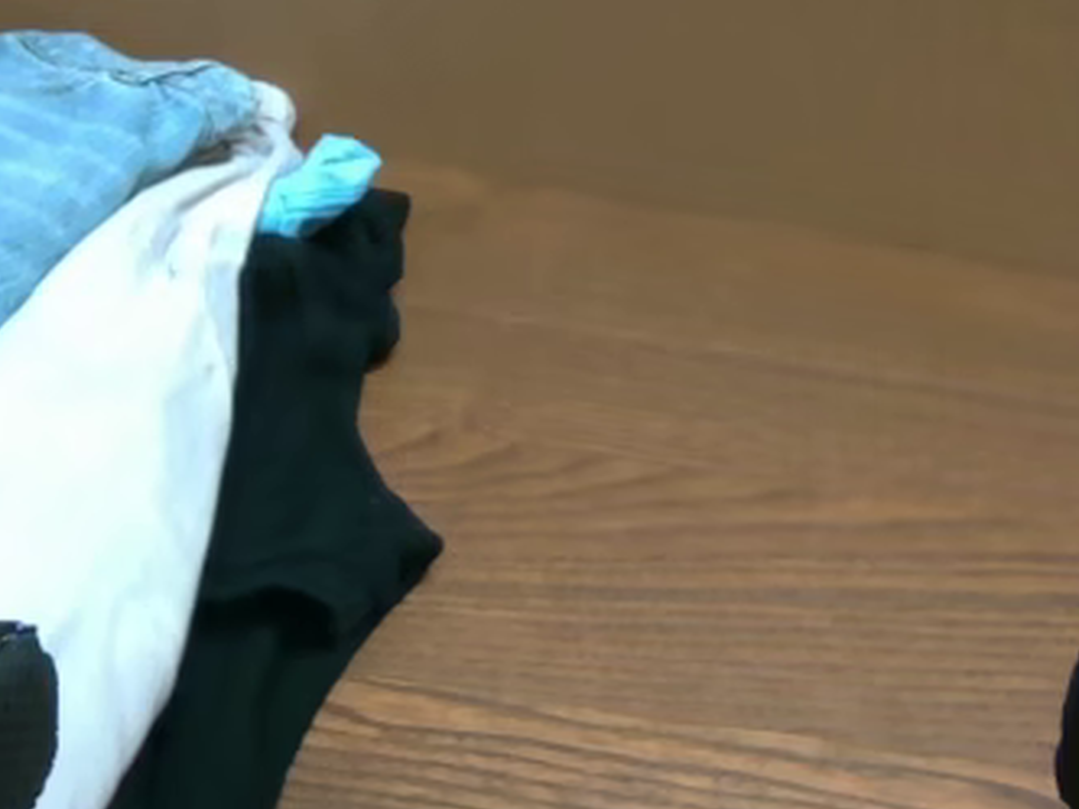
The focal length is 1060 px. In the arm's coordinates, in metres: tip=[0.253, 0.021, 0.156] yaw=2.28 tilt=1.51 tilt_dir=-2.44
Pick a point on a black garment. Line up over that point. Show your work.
Black garment: at (320, 553)
Spot straight below the gripper: below the image
Error right in the image ≈ -0.047 m
Error up in the image ≈ 0.165 m
Image right, in the arm's axes = (cos(yaw), sin(yaw)) = (cos(2.28), sin(2.28)) = (-0.651, 0.759)
Image up, in the arm's axes = (-sin(yaw), cos(yaw)) = (-0.759, -0.651)
Move = error right × image right + error up × image up = -0.047 × (-0.651, 0.759) + 0.165 × (-0.759, -0.651) = (-0.095, -0.143) m
New position = tip + move = (0.253, 0.021) + (-0.095, -0.143) = (0.158, -0.122) m
Distance to move = √((-0.095)² + (-0.143)²) = 0.172 m
Already lined up (within 0.02 m)? 0.172 ≥ 0.02, so no
